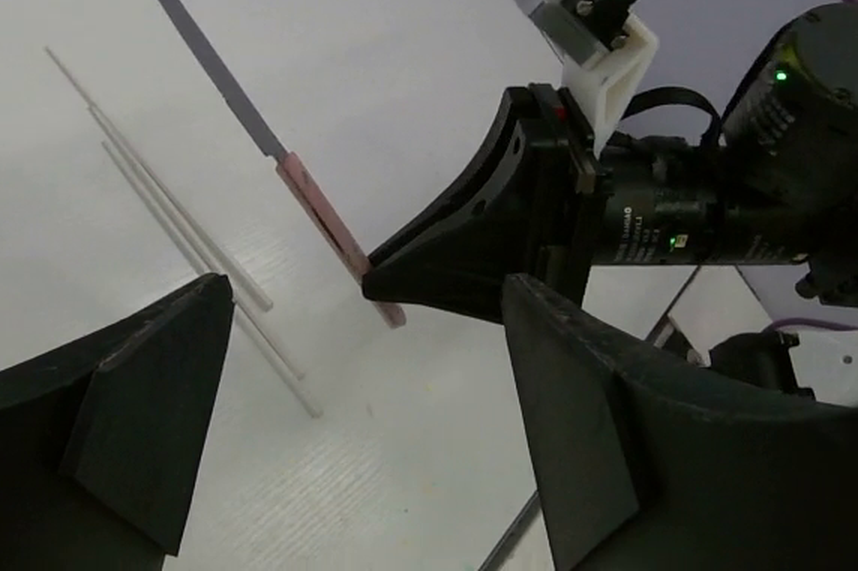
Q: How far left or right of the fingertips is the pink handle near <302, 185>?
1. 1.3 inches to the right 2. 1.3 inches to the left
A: 2. 1.3 inches to the left
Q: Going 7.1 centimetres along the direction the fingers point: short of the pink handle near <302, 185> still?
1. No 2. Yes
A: 2. Yes
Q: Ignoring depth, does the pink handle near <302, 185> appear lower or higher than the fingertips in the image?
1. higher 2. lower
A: 1. higher
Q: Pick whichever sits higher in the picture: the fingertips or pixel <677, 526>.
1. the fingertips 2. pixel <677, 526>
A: 1. the fingertips
